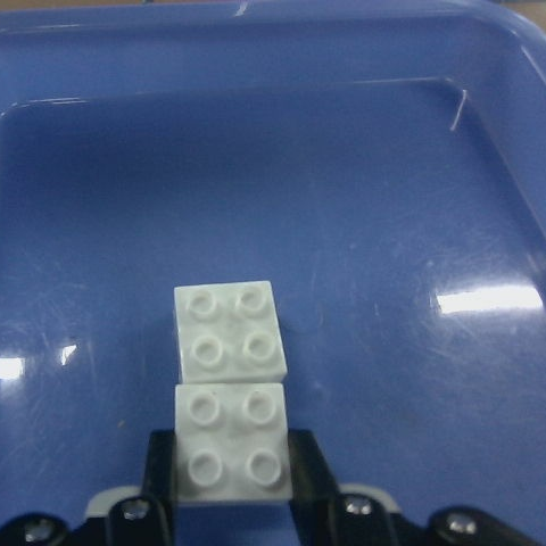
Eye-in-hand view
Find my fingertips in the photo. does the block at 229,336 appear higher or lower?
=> higher
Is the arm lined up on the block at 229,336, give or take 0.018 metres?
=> no
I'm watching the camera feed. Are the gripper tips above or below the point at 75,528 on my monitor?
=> above
